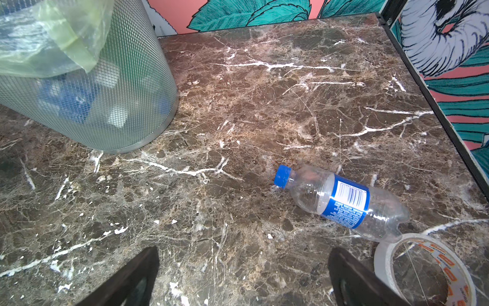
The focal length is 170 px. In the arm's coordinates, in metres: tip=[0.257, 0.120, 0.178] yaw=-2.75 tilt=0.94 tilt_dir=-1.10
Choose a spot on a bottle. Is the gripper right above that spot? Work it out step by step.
Bottle: at (367, 209)
Where the gripper would land: (253, 253)
Offset right in the image ≈ 0.136 m
Offset up in the image ≈ 0.042 m
Image right, in the arm's axes = (cos(yaw), sin(yaw)) = (cos(-2.75), sin(-2.75)) = (-0.924, -0.382)
Image up, in the arm's axes = (-sin(yaw), cos(yaw)) = (0.382, -0.924)
Move = offset right × image right + offset up × image up = 0.136 × (-0.924, -0.382) + 0.042 × (0.382, -0.924) = (-0.110, -0.091) m
Target = tip + move = (0.257, 0.120) + (-0.110, -0.091) = (0.147, 0.029) m
Distance to move = √((-0.110)² + (-0.091)²) = 0.143 m
Lined up (within 0.02 m)? 0.143 ≥ 0.02, so no
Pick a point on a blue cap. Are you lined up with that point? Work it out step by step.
Blue cap: at (282, 174)
Where the gripper would land: (253, 253)
Offset right in the image ≈ 0.045 m
Offset up in the image ≈ 0.092 m
Image right, in the arm's axes = (cos(yaw), sin(yaw)) = (cos(-2.75), sin(-2.75)) = (-0.924, -0.382)
Image up, in the arm's axes = (-sin(yaw), cos(yaw)) = (0.382, -0.924)
Move = offset right × image right + offset up × image up = 0.045 × (-0.924, -0.382) + 0.092 × (0.382, -0.924) = (-0.006, -0.102) m
Target = tip + move = (0.257, 0.120) + (-0.006, -0.102) = (0.251, 0.018) m
Distance to move = √((-0.006)² + (-0.102)²) = 0.102 m
Lined up (within 0.02 m)? 0.102 ≥ 0.02, so no
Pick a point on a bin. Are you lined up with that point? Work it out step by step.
Bin: at (111, 106)
Where the gripper would land: (253, 253)
Offset right in the image ≈ -0.192 m
Offset up in the image ≈ 0.175 m
Image right, in the arm's axes = (cos(yaw), sin(yaw)) = (cos(-2.75), sin(-2.75)) = (-0.924, -0.382)
Image up, in the arm's axes = (-sin(yaw), cos(yaw)) = (0.382, -0.924)
Move = offset right × image right + offset up × image up = -0.192 × (-0.924, -0.382) + 0.175 × (0.382, -0.924) = (0.244, -0.088) m
Target = tip + move = (0.257, 0.120) + (0.244, -0.088) = (0.501, 0.032) m
Distance to move = √(0.244² + (-0.088)²) = 0.259 m
Lined up (within 0.02 m)? 0.259 ≥ 0.02, so no
